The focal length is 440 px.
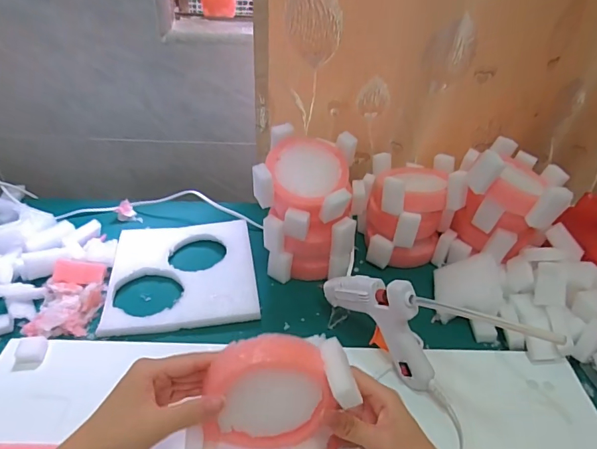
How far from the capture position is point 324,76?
632 mm

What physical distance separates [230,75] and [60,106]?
0.31 meters

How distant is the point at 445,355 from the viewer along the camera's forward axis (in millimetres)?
459

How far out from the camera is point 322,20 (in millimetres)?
580

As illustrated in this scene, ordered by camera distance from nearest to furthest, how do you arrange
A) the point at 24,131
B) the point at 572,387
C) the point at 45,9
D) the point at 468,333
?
1. the point at 572,387
2. the point at 468,333
3. the point at 45,9
4. the point at 24,131

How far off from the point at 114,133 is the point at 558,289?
73.8cm

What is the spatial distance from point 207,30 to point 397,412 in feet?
1.99

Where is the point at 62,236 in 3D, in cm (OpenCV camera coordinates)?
(-31.3, 1.6, 58.2)

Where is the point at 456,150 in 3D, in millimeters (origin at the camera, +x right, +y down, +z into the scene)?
(231, -108, 640)

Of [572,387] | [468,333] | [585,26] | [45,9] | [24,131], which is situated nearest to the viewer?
[572,387]

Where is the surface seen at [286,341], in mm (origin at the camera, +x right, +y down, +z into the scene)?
(-9, 87, 327)

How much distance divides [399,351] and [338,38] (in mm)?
413

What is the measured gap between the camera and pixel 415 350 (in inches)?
16.78

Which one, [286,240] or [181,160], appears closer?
[286,240]

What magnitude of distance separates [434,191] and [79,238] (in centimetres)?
46.5

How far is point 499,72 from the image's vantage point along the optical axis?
56.9 centimetres

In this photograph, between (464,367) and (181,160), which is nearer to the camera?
(464,367)

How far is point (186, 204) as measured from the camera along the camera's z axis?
26.04 inches

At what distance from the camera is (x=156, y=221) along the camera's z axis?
0.67 meters

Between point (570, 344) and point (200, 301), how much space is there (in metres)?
0.40

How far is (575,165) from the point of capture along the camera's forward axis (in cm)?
72.5

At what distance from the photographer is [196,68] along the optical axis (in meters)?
0.70

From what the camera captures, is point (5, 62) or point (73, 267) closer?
point (73, 267)
